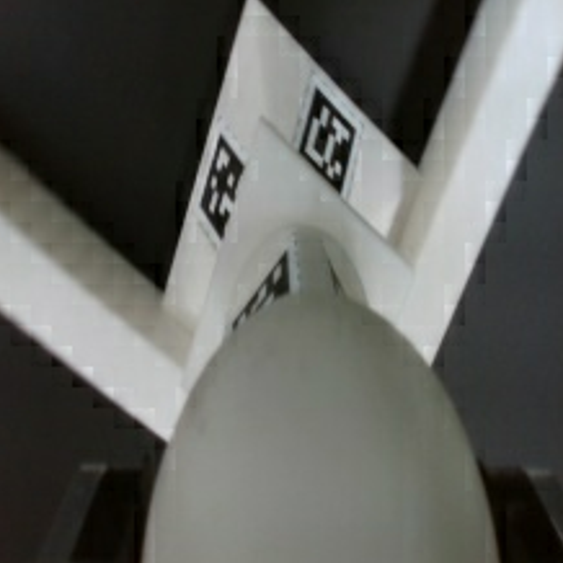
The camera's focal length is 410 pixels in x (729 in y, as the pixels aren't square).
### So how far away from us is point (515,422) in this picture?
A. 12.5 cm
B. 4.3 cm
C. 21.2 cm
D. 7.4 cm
C

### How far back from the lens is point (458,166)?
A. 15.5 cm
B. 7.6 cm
A

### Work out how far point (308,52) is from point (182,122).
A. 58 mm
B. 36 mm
A

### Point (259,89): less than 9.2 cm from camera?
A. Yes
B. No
B

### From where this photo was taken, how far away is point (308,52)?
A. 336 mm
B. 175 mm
B

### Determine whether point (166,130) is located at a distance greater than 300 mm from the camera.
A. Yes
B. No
B

